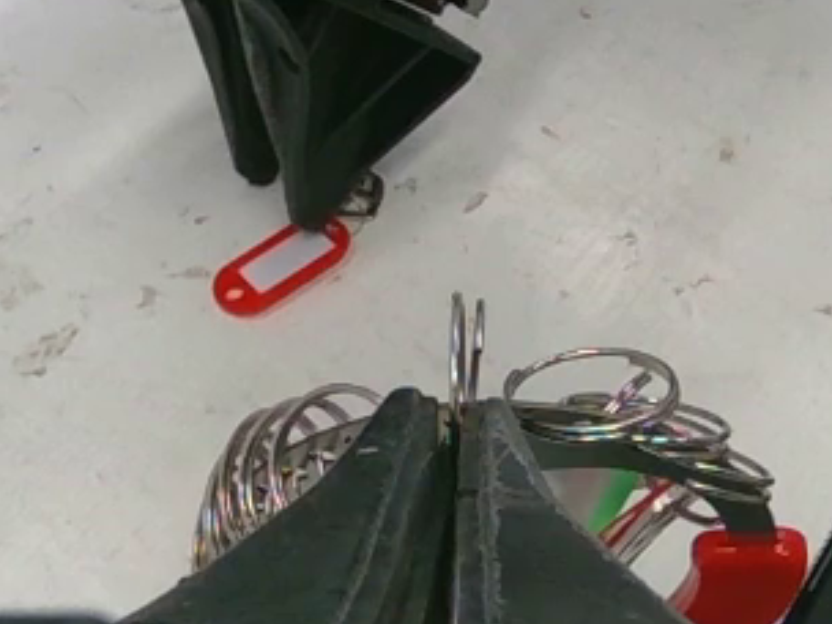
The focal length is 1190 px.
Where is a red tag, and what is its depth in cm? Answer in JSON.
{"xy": [294, 255], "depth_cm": 38.7}
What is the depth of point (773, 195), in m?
0.424
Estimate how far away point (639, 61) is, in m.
0.450
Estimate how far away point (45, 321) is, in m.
0.366
